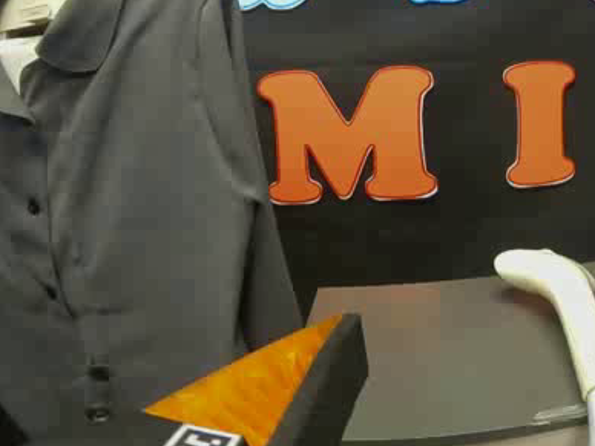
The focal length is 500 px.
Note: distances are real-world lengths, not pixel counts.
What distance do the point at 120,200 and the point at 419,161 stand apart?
82.6cm

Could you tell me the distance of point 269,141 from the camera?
1.16 m

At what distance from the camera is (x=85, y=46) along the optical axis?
0.44 metres

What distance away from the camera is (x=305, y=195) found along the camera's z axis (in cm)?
119.8

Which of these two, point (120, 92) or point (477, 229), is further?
point (477, 229)

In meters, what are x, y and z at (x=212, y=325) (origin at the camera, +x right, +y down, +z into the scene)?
(-0.088, 0.115, 0.464)

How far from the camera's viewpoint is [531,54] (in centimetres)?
100.7

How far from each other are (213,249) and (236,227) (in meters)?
0.03

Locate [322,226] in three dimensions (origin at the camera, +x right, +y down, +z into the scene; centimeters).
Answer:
(6.1, 0.8, 122.1)

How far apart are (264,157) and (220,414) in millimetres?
1103

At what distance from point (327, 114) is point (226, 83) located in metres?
0.70

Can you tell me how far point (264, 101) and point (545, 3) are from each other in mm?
740

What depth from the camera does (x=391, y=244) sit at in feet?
3.97

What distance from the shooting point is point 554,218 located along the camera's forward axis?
1.12 metres

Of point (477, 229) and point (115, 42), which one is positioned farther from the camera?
point (477, 229)

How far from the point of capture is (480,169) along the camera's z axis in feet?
3.65

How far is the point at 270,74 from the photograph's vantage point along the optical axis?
1105mm

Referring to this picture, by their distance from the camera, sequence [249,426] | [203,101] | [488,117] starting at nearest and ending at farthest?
[249,426], [203,101], [488,117]

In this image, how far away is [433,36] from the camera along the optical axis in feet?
3.37

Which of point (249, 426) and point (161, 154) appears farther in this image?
point (161, 154)

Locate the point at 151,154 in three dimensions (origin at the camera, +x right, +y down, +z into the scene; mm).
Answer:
(-142, -65, 455)

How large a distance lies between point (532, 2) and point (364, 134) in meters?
0.56

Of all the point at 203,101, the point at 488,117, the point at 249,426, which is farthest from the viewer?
the point at 488,117
